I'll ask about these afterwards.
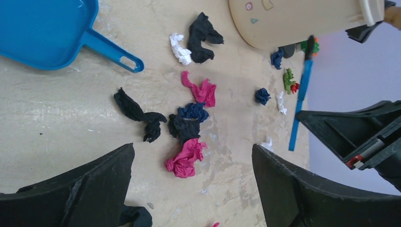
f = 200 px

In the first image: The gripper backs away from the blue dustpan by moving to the right.
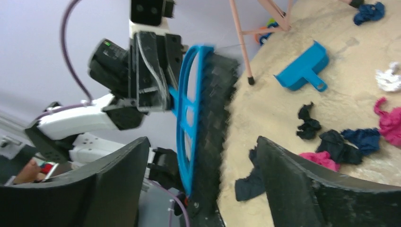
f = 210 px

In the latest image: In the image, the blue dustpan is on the right.
